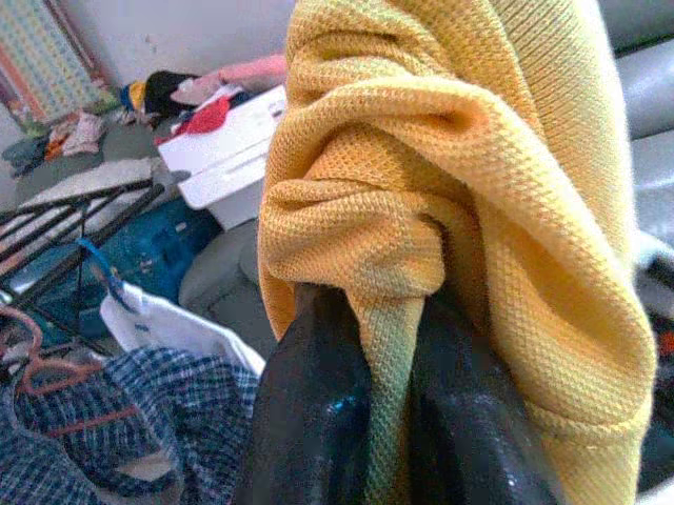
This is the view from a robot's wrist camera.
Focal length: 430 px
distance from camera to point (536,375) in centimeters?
7 centimeters.
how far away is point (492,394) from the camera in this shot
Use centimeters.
6 centimeters.
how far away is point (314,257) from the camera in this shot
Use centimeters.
7 centimeters.
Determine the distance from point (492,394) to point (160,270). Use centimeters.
116 centimeters.
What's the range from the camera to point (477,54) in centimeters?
7 centimeters.
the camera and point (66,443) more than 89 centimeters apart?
No.
